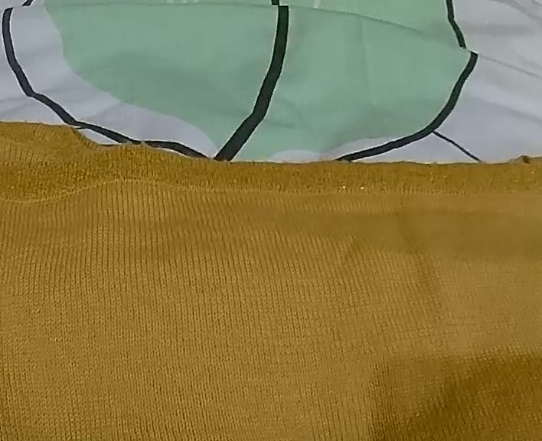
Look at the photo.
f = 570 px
Tell me how far into the scene the mustard knit garment at (208,298) sits, measured from the camera. Report lengths in centimetres.
=> 14.7
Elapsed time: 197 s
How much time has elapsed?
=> 197 seconds have elapsed.
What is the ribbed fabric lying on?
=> A white and green patterned cloth
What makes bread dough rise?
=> Yeast
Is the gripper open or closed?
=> The gripper can't be seen in this photo, so there's no telling.
Depth reading at the spot at pixel (529,415)? Report lengths in centimetres.
=> 13.9
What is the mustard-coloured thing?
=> It is a piece of ribbed knit fabric, probably a garment.
